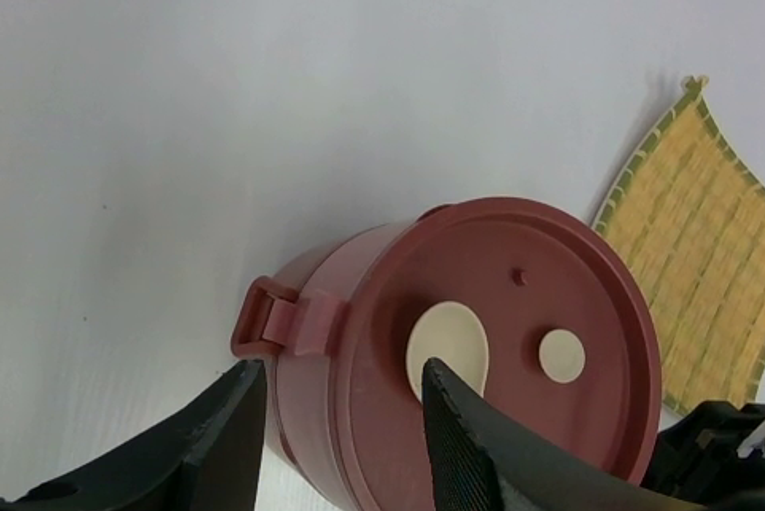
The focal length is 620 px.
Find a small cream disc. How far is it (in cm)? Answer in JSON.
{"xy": [562, 354], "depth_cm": 24.1}
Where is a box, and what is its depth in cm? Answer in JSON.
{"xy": [503, 309], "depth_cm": 24.0}
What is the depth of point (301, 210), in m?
0.378
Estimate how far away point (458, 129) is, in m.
0.420
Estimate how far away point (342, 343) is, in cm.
20.8
